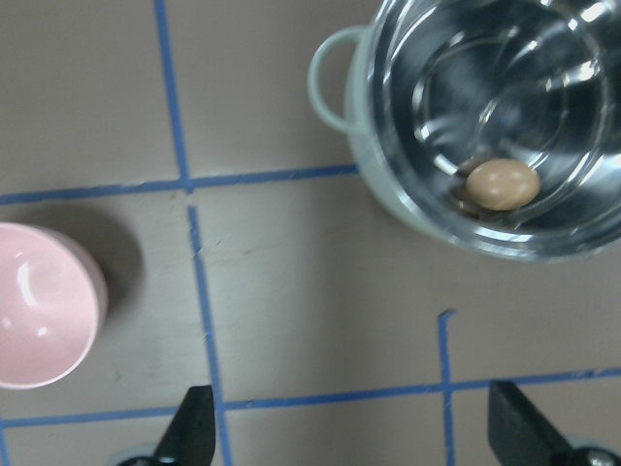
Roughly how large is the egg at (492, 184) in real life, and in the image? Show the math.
True size ≈ 5.6 cm
Opposite edges: (466, 184), (539, 184)
Size in the image = 539 − 466 = 73 px
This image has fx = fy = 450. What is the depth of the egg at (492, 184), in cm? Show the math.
Distance from the camera = focal length × true size ÷ size in the image = 450 × 5.6 ÷ 73 = 34.5 cm
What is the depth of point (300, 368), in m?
0.48
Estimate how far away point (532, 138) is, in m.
0.40
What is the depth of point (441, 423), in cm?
49.6
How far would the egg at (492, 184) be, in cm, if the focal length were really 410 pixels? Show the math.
Distance from the camera = focal length × true size ÷ size in the image = 410 × 5.6 ÷ 73 = 31.5 cm
